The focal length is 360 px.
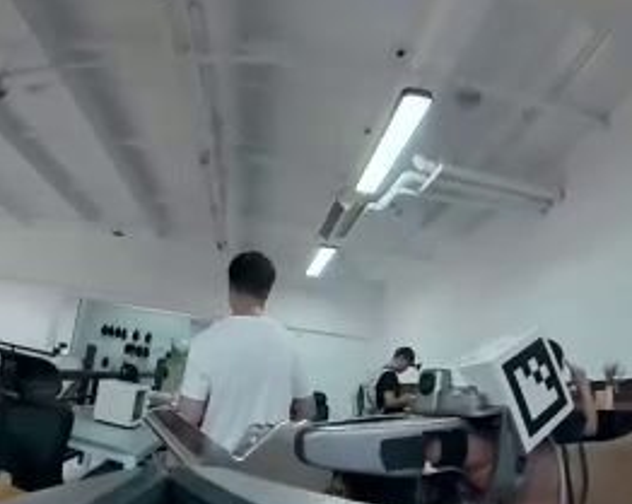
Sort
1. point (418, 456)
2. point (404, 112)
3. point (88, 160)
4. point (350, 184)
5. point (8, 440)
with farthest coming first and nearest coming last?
point (88, 160)
point (350, 184)
point (404, 112)
point (8, 440)
point (418, 456)

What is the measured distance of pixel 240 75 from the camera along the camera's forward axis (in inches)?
111.63

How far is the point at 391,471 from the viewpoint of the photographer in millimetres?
210

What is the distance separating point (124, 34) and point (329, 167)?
2.38m

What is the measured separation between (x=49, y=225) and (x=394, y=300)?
5960 mm

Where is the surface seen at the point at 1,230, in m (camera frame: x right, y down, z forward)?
(-5.386, -0.552, 4.792)

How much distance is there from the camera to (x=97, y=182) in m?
4.53

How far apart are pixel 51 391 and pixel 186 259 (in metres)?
5.08

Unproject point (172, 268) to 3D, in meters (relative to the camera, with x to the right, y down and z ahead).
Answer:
(-2.348, 0.259, 5.791)

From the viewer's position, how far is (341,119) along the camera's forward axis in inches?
131.13

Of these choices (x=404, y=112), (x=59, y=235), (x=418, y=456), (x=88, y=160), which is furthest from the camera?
(x=59, y=235)

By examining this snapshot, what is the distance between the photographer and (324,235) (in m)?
4.08

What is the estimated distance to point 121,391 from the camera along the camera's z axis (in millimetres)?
1915

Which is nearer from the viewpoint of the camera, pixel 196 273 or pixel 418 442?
pixel 418 442

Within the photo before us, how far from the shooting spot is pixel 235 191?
4.55m

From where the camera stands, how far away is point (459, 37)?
2.28 metres

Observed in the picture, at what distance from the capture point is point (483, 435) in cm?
23.3

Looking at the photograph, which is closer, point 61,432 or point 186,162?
point 61,432

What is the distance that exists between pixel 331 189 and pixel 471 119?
178.6 centimetres

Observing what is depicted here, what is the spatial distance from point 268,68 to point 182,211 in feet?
10.37

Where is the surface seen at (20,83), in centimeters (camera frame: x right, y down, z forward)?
(-257.0, -174.2, 252.8)

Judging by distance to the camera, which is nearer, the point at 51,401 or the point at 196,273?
the point at 51,401

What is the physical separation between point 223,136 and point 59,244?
389.7 centimetres
